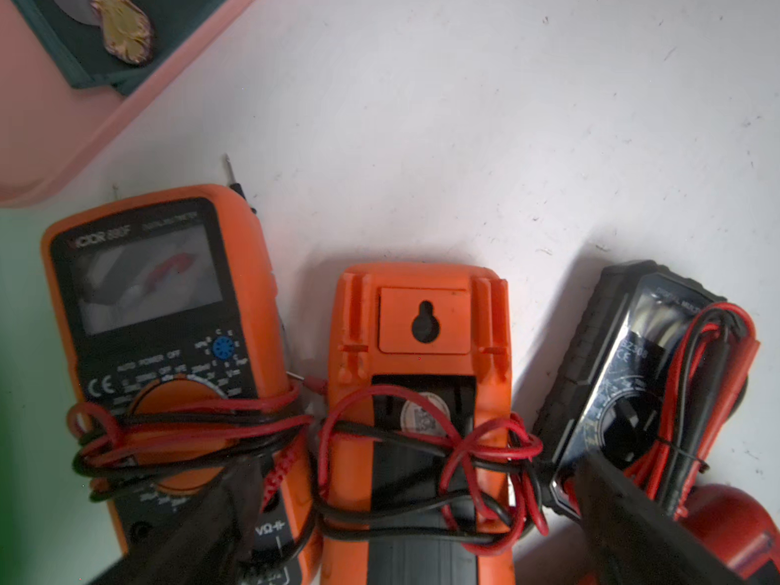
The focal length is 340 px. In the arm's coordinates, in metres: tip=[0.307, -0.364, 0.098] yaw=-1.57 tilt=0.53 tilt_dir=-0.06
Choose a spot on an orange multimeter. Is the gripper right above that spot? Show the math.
Orange multimeter: at (162, 283)
Spot straight below the gripper: (416, 426)
Error right in the picture ≈ -0.103 m
Error up in the picture ≈ 0.052 m
Picture right, in the arm's axes = (cos(yaw), sin(yaw)) = (cos(-1.57), sin(-1.57)) = (0.001, -1.000)
Picture up, in the arm's axes = (-sin(yaw), cos(yaw)) = (1.000, 0.001)
Move = error right * picture right + error up * picture up = -0.103 * (0.001, -1.000) + 0.052 * (1.000, 0.001) = (0.052, 0.103) m
Goal = tip + move = (0.307, -0.364) + (0.052, 0.103) = (0.359, -0.261) m
Length of the move = sqrt(0.052^2 + 0.103^2) = 0.115 m
Lined up (within 0.02 m)? 0.115 >= 0.02, so no
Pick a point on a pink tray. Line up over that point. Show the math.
Pink tray: at (29, 128)
Spot straight below the gripper: (416, 426)
Error right in the picture ≈ -0.200 m
Error up in the picture ≈ 0.129 m
Picture right, in the arm's axes = (cos(yaw), sin(yaw)) = (cos(-1.57), sin(-1.57)) = (0.001, -1.000)
Picture up, in the arm's axes = (-sin(yaw), cos(yaw)) = (1.000, 0.001)
Move = error right * picture right + error up * picture up = -0.200 * (0.001, -1.000) + 0.129 * (1.000, 0.001) = (0.129, 0.200) m
Goal = tip + move = (0.307, -0.364) + (0.129, 0.200) = (0.436, -0.164) m
Length of the move = sqrt(0.129^2 + 0.200^2) = 0.238 m
Lined up before moving (within 0.02 m)? 0.238 >= 0.02, so no
